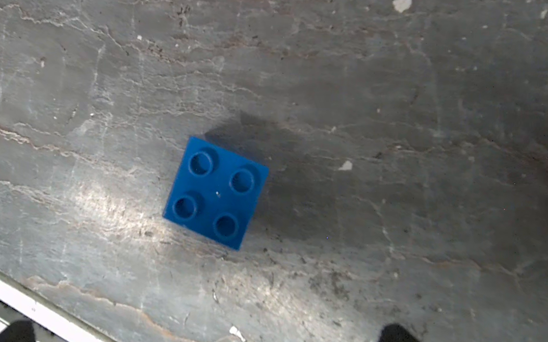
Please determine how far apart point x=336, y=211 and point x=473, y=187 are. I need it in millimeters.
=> 60
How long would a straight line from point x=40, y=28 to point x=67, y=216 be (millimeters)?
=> 90
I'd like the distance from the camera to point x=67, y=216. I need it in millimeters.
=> 164
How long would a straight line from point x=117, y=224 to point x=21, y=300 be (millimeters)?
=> 65
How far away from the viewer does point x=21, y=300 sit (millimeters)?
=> 168
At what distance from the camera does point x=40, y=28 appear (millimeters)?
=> 154
